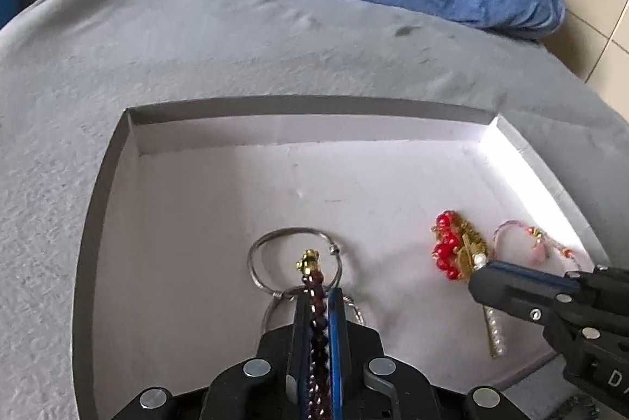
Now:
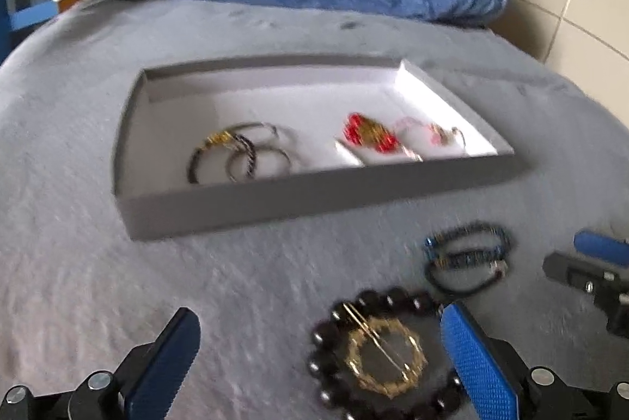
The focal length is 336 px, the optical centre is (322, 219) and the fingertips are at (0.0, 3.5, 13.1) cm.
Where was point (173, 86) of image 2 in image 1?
[176, 132]
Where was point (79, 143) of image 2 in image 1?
[35, 229]
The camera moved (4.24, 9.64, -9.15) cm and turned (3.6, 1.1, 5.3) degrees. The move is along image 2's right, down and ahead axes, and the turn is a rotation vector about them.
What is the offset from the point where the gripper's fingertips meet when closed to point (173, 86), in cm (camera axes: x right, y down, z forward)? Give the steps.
Same point in image 1: (176, 132)
Lens distortion: too large to triangulate
Depth by eye ~ 28.4 cm
Right of the camera ~ -14.3 cm
Down from the camera ~ -12.9 cm
Offset = (right, down, depth) - fingertips = (-14.3, -12.9, 28.4) - (0.0, 3.5, 13.1) = (-14.3, -16.4, 15.3) cm
Is that point where the fingertips would close? no
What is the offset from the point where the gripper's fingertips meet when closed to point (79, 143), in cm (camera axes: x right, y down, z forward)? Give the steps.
Same point in image 1: (35, 229)
Lens distortion: too large to triangulate
Depth by eye ~ 22.8 cm
Right of the camera ~ -20.8 cm
Down from the camera ~ -6.6 cm
Offset = (right, down, depth) - fingertips = (-20.8, -6.6, 22.8) - (0.0, 3.5, 13.1) = (-20.8, -10.1, 9.7) cm
Is that point where the fingertips would close? no
